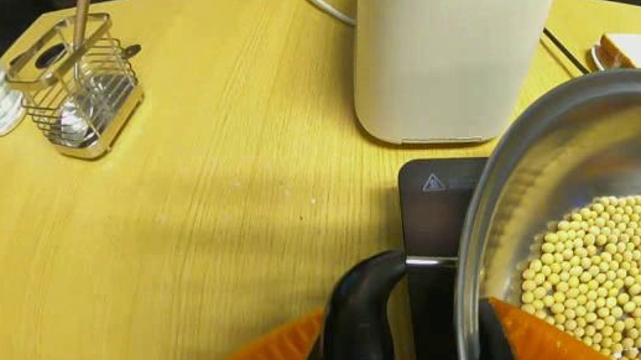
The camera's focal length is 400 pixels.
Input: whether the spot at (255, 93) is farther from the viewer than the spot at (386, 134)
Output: Yep
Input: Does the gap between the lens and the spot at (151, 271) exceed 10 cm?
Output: Yep
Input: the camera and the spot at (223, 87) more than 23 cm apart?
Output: Yep
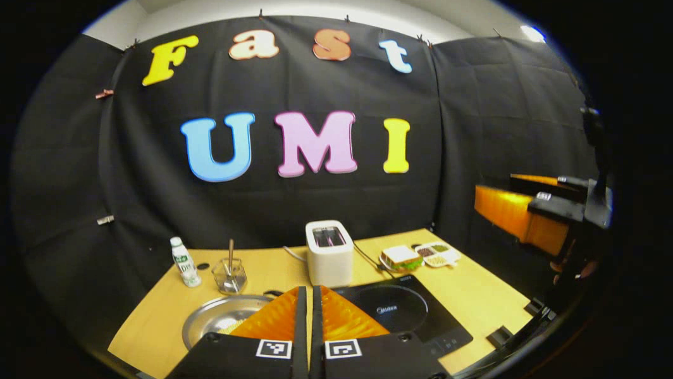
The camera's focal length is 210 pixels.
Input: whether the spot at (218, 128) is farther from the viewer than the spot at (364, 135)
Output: Nope
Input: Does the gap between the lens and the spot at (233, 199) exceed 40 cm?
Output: Yep
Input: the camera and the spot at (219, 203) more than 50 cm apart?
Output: Yep
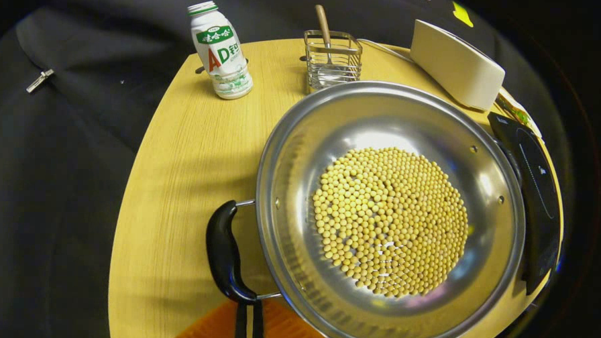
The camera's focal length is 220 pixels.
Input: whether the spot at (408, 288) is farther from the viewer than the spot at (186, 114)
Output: Nope
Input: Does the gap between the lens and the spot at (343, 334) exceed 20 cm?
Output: Nope
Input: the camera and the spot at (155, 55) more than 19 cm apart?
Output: Yep
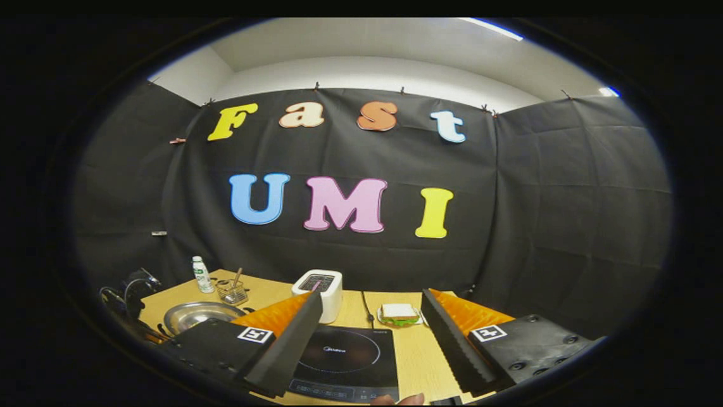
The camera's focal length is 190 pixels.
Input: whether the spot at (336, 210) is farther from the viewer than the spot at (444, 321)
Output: Yep
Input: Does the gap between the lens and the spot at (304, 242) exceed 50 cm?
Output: Yep
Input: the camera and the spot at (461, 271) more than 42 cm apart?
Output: Yep
